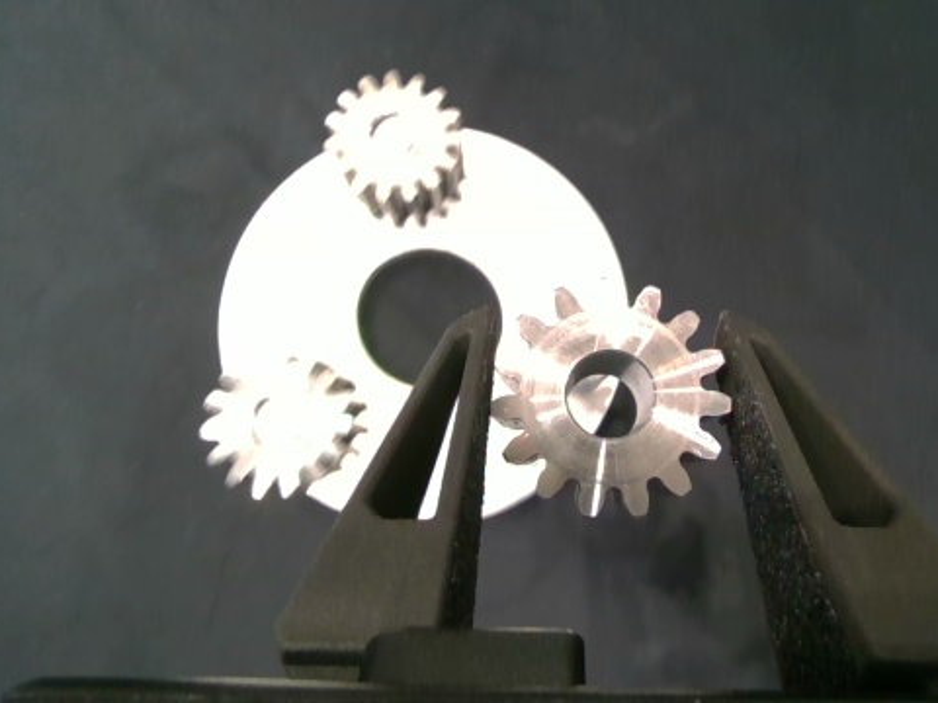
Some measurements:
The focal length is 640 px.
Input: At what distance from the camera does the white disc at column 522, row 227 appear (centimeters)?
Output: That's 22.8 centimeters.
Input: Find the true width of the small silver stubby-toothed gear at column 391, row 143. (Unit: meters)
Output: Probably around 0.040 meters.
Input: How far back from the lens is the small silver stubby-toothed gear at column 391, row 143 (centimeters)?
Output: The small silver stubby-toothed gear at column 391, row 143 sits about 19.8 centimeters away.
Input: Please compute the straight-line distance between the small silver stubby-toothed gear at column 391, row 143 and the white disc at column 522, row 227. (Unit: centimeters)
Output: Looks like 5.4 centimeters.
